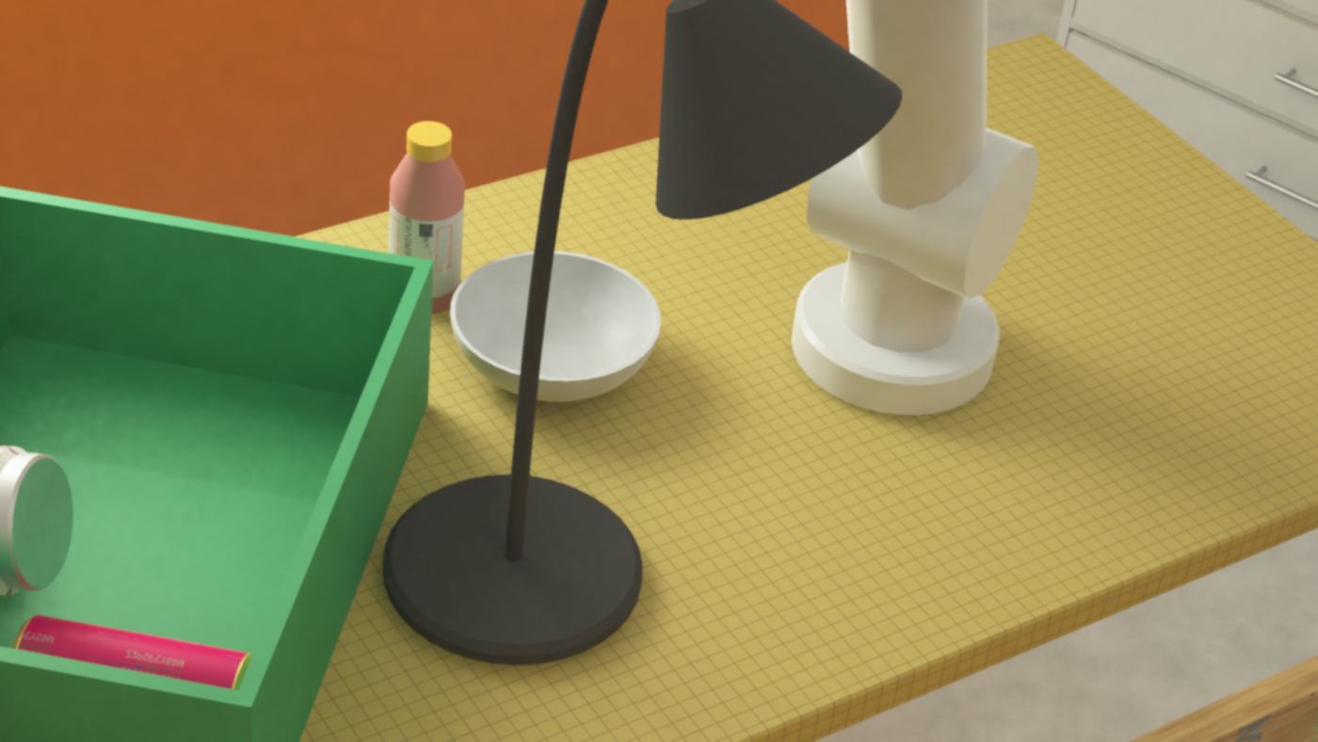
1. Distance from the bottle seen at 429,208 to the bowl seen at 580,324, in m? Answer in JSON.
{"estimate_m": 0.14}
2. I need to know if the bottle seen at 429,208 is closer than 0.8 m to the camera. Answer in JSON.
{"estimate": false}
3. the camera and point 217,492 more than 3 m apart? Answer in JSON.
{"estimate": false}
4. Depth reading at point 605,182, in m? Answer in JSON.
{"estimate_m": 1.84}
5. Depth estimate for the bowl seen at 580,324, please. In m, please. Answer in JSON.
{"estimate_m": 1.69}
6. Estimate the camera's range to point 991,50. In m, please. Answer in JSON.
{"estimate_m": 2.04}
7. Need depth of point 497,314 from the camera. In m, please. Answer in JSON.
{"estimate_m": 1.68}
